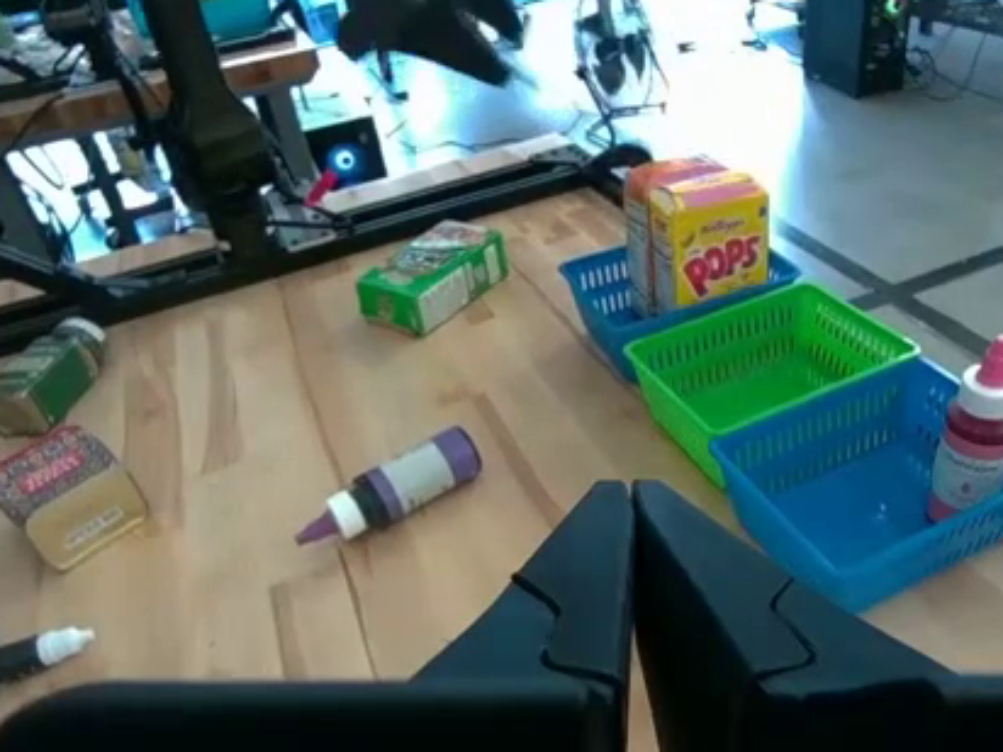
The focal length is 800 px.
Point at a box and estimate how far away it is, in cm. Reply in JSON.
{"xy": [444, 268], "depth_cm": 67.1}
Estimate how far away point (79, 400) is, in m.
0.647
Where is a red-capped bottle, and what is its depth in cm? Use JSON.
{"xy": [979, 436], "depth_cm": 39.1}
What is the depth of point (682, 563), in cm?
7.9
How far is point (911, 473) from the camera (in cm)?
47.3
